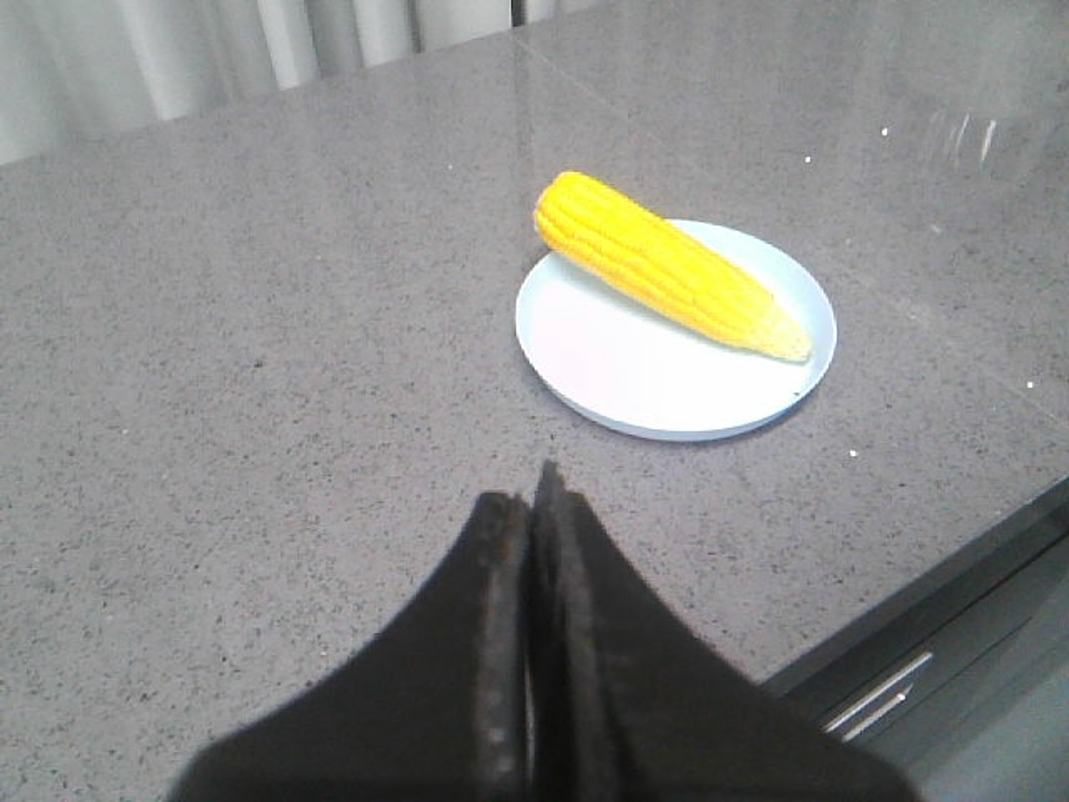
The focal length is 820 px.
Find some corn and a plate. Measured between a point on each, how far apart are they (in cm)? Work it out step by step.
Corn: pixel (588, 221), depth ≈ 47.6 cm
Plate: pixel (625, 366), depth ≈ 46.3 cm
Offset across the image ≈ 8.7 cm
Depth offset = 47.6 - 46.3 = 1.3 cm
Distance = √(offset across the image² + depth offset²) = √(8.7² + 1.3²) = 8.8 cm
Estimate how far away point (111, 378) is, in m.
0.48
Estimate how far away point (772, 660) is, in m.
0.34
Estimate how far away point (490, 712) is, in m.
0.07
